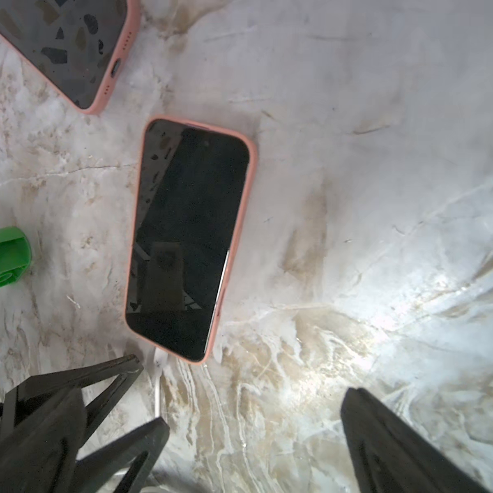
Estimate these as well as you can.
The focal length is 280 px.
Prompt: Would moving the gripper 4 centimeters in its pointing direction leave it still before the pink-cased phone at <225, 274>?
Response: Yes.

